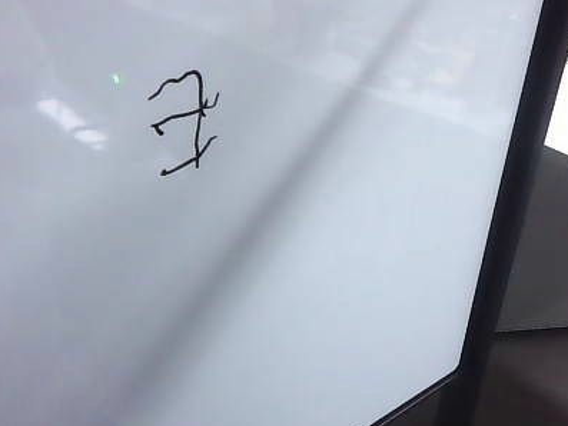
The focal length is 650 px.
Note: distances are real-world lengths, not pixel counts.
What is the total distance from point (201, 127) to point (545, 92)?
1.102 ft

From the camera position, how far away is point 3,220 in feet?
1.030

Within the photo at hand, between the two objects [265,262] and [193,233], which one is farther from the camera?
[265,262]

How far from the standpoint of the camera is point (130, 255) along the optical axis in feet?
1.199

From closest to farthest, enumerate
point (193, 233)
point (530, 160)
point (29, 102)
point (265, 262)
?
point (29, 102), point (193, 233), point (265, 262), point (530, 160)

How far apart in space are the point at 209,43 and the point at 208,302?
16.2cm

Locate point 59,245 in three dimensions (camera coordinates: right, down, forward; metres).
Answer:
(-0.111, 0.016, 0.336)

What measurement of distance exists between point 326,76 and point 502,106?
0.211 metres

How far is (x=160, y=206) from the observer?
1.198 ft

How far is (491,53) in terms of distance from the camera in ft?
1.642

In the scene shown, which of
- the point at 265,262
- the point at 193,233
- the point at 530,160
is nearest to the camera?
the point at 193,233

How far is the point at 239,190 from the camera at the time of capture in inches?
15.56

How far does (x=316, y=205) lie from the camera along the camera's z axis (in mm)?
444

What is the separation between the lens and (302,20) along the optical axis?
0.375 metres

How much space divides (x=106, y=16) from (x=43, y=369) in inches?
7.36

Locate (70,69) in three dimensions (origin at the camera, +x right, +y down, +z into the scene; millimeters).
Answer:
(-94, -64, 305)

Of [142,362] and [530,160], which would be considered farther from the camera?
[530,160]

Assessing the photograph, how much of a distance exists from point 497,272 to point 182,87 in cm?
42.0

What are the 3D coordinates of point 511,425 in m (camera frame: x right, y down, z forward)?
(0.555, 0.520, 1.528)

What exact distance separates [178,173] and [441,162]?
241 mm

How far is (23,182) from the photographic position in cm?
31.3

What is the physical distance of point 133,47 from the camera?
32.0 cm
